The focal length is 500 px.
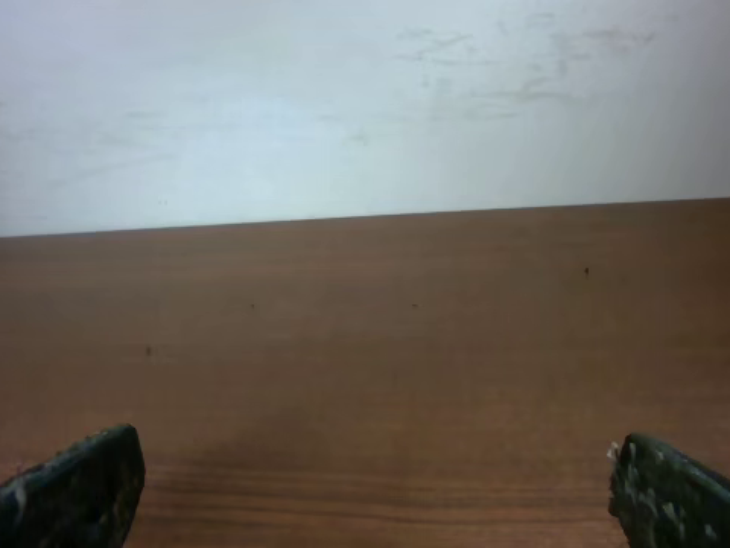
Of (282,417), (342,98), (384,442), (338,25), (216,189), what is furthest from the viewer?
(216,189)

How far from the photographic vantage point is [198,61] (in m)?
0.563

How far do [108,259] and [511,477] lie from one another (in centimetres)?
52.5

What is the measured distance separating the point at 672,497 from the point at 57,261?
0.688 meters

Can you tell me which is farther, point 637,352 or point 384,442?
point 637,352

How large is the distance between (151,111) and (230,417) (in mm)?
419

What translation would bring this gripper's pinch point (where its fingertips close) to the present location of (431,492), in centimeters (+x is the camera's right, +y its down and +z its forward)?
(3.4, 8.9, 18.2)

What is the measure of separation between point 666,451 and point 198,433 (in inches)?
12.39

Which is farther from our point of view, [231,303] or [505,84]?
[505,84]

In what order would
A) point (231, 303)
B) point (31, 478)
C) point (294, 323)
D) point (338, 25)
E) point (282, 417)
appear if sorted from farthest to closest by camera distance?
point (338, 25), point (231, 303), point (294, 323), point (282, 417), point (31, 478)

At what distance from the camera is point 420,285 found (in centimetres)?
47.2

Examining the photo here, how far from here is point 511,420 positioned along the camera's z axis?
31.5 centimetres

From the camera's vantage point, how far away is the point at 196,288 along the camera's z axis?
0.513 meters

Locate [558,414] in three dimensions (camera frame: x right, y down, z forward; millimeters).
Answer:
(126, 91, 315)

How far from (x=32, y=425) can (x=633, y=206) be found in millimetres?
633

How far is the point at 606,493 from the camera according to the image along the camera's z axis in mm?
263

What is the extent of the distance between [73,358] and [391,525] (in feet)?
1.040

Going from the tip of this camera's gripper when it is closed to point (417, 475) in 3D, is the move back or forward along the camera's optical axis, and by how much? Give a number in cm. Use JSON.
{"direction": "forward", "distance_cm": 19.3}

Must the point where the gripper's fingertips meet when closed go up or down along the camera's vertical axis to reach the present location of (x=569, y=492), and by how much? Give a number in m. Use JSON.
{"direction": "down", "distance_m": 0.086}

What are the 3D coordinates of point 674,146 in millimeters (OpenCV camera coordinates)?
(360, -148, 556)

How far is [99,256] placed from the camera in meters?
0.610

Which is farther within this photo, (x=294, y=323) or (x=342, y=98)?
(x=342, y=98)

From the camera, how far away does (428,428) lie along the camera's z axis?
318mm

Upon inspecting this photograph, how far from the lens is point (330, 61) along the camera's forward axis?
0.549 m

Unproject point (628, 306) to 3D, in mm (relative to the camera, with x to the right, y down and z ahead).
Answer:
(223, 28, 407)

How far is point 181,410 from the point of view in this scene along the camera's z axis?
1.177ft

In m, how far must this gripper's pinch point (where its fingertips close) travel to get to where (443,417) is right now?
0.242
